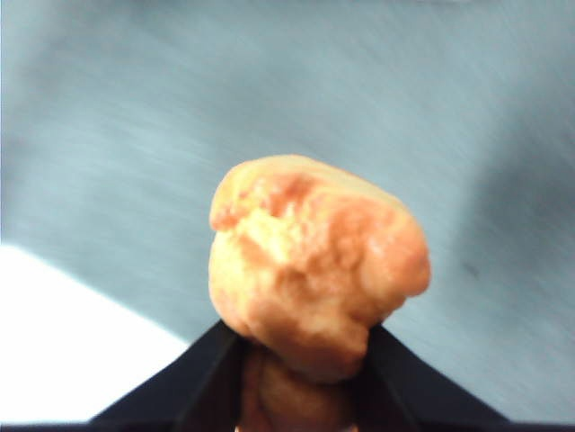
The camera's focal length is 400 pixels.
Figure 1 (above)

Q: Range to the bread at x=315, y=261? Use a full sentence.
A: Looking through the camera, the bread at x=315, y=261 is about 3.1 inches away.
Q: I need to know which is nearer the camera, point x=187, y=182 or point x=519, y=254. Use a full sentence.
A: Checking point x=187, y=182 against point x=519, y=254, the one with less depth is point x=519, y=254.
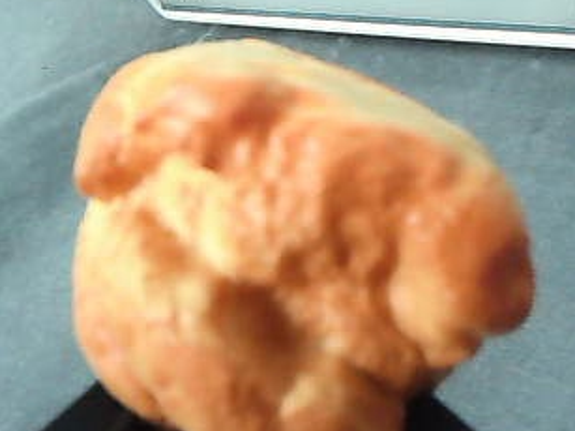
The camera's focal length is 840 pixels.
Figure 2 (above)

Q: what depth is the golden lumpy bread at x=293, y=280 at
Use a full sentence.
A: From the viewpoint of this photo, the golden lumpy bread at x=293, y=280 is 3.3 inches away.
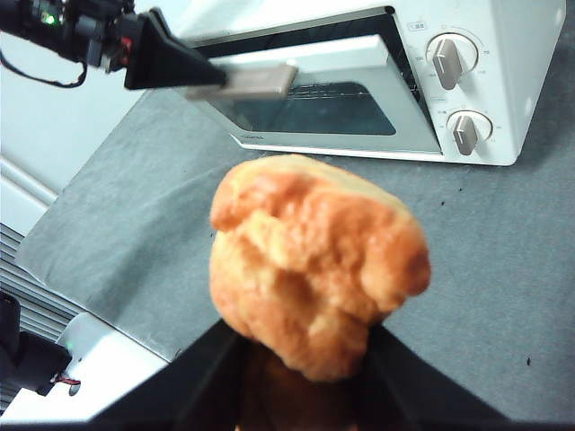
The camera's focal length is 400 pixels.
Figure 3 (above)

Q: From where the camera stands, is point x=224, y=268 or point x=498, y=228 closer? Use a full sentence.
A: Of point x=224, y=268 and point x=498, y=228, the shallower in depth is point x=224, y=268.
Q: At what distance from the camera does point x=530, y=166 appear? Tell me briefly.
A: The camera is separated from point x=530, y=166 by 15.2 inches.
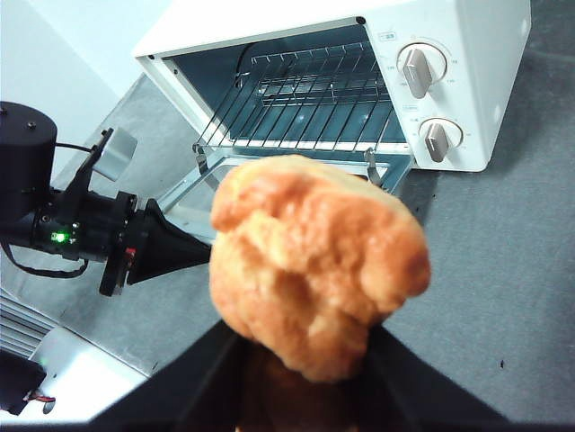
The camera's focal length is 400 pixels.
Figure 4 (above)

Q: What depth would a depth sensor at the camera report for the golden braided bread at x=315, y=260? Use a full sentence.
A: The scene depth at the golden braided bread at x=315, y=260 is 3.2 inches.
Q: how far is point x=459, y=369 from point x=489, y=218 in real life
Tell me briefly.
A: The 3D distance between point x=489, y=218 and point x=459, y=369 comes to 5.5 inches.
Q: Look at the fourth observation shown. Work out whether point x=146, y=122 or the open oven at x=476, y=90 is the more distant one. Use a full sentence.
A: Between point x=146, y=122 and the open oven at x=476, y=90, the object deeper in the scene is point x=146, y=122.
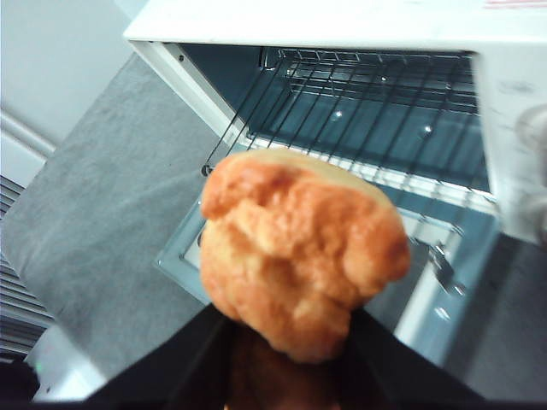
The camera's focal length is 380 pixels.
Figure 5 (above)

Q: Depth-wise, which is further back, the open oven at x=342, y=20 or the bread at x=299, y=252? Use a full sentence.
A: As for the open oven at x=342, y=20 and the bread at x=299, y=252, the farther away is the open oven.
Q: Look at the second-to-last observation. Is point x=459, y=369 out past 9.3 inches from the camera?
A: yes
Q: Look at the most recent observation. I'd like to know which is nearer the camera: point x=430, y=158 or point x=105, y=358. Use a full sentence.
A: Comparing how far point x=430, y=158 and point x=105, y=358 are from the camera, the nearer is point x=430, y=158.
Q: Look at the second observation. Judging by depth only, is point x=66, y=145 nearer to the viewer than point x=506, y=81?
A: no
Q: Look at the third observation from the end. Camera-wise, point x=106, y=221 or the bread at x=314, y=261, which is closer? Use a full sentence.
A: Depth-wise, of point x=106, y=221 and the bread at x=314, y=261, the nearer is the bread at x=314, y=261.
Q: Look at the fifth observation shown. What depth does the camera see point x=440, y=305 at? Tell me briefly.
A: The camera is separated from point x=440, y=305 by 10.5 inches.
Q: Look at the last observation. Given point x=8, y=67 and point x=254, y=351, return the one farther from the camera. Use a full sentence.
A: Of point x=8, y=67 and point x=254, y=351, the one farther from the camera is point x=8, y=67.
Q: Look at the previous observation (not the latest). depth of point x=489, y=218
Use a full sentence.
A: Relative to the camera, point x=489, y=218 sits at a depth of 14.8 inches.
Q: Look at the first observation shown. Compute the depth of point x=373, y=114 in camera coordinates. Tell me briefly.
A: Looking through the camera, point x=373, y=114 is about 11.5 inches away.
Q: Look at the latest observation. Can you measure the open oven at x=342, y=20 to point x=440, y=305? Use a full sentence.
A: In the real scene, the open oven at x=342, y=20 and point x=440, y=305 are separated by 7.6 inches, point to point.
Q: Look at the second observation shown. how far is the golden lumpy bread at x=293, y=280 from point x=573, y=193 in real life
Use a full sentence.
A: A straight line from point x=573, y=193 to the golden lumpy bread at x=293, y=280 would be 13.4 inches long.
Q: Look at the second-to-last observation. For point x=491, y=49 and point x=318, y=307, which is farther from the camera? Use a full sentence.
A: Comparing point x=318, y=307 and point x=491, y=49, the more distant object is point x=491, y=49.
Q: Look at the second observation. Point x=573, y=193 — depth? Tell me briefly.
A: From the lens, point x=573, y=193 is about 15.6 inches away.
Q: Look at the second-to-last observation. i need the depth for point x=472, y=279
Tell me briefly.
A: Point x=472, y=279 lies at roughly 13.8 inches from the camera.
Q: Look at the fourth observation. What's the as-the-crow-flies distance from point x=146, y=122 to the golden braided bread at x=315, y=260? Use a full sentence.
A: A straight line from point x=146, y=122 to the golden braided bread at x=315, y=260 would be 32.3 inches long.
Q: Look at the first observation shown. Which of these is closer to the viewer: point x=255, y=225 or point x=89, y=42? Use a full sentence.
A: In the depth comparison of point x=255, y=225 and point x=89, y=42, the closer one is point x=255, y=225.
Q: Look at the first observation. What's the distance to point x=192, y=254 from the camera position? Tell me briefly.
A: Along the camera's viewing axis, point x=192, y=254 is 13.4 inches out.
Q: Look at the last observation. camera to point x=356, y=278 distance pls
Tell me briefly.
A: From the lens, point x=356, y=278 is about 3.2 inches away.
